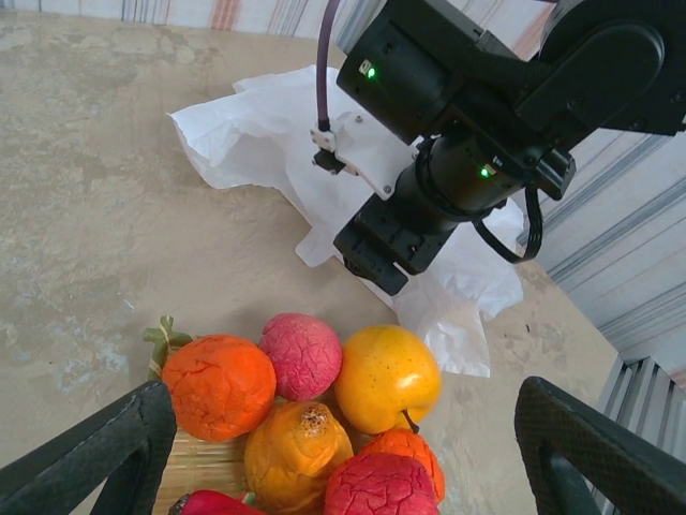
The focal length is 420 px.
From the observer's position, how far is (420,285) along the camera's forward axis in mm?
378

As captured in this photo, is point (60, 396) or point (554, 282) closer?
point (60, 396)

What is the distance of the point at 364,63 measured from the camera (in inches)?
8.78

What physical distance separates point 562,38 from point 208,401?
0.812ft

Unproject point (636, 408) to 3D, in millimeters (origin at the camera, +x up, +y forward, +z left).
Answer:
(-199, 537, -387)

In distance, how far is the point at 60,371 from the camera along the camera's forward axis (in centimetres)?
25.9

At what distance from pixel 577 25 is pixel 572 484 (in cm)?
18.2

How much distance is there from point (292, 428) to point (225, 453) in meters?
0.074

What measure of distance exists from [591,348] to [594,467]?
59.2cm

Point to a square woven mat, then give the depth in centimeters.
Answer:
(204,467), 25.9 centimeters

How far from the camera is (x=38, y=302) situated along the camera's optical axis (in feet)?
0.906

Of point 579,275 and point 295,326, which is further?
point 579,275

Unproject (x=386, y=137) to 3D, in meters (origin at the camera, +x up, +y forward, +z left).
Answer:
(0.085, 0.305, -0.035)

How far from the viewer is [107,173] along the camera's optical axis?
0.363m

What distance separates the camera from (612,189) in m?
0.608

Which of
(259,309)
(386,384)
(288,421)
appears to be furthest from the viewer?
(259,309)

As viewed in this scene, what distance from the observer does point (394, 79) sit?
0.221 m

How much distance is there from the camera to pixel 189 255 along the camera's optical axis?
353mm
